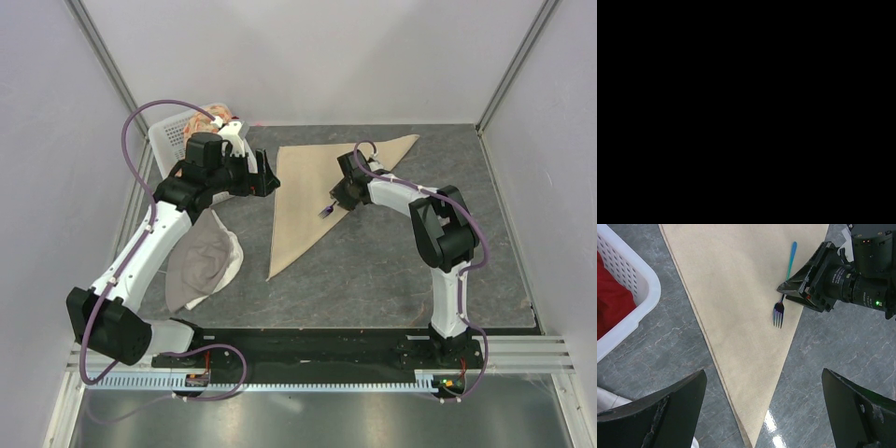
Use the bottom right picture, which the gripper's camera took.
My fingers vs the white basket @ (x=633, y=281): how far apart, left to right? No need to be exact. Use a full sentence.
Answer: Taken left-right from the claw, the white basket @ (x=633, y=281) is located 184 mm to the left.
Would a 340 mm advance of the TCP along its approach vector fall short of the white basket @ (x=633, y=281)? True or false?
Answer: false
